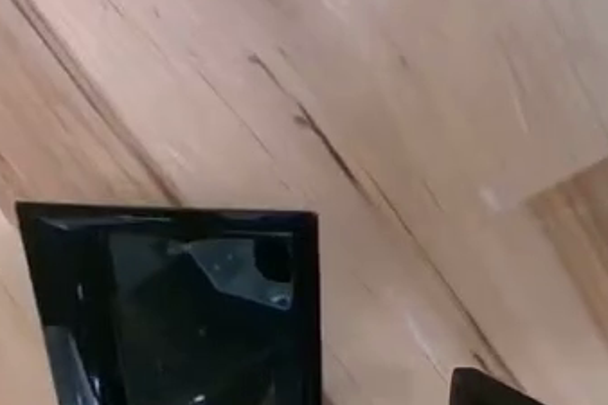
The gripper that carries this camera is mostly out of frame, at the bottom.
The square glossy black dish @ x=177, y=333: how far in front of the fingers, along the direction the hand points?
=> approximately 0.9 inches
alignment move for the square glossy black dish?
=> 1.7 inches left, 0.0 inches up
